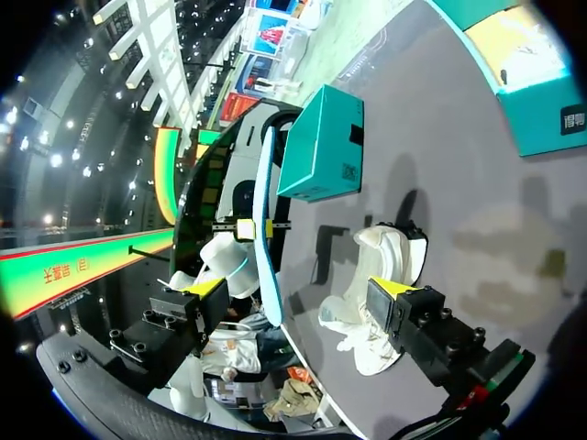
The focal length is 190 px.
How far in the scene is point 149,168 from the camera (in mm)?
5131

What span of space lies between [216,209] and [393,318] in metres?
2.75

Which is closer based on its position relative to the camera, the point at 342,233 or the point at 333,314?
the point at 333,314

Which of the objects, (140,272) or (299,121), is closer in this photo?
(299,121)

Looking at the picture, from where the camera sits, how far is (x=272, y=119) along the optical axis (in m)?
2.78

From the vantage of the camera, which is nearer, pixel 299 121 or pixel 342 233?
pixel 342 233

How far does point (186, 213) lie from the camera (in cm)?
244.7

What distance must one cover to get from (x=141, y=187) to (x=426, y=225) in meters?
7.39

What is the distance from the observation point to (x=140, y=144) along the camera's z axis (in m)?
4.79

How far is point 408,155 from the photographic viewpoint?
33.9 centimetres

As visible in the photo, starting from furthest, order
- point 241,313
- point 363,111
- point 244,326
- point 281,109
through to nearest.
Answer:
point 281,109
point 241,313
point 244,326
point 363,111

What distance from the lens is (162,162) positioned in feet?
17.60

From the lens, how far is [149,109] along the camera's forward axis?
455.9cm

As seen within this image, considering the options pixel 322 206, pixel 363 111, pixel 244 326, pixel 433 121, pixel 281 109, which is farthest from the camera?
pixel 281 109

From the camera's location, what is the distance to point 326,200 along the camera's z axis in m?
0.67

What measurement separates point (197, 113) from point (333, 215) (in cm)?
750.7

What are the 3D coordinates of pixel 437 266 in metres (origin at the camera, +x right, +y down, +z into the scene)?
(0.221, 0.088, 0.242)

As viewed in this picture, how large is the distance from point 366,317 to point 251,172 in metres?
2.63

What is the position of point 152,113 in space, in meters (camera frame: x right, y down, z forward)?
(-5.119, -3.456, 4.785)

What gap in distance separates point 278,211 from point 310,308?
7.336 ft

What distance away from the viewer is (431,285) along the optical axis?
0.796ft

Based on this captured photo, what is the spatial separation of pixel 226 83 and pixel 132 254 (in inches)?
284.13

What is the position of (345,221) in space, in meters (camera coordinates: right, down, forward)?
(0.133, 0.029, 0.536)
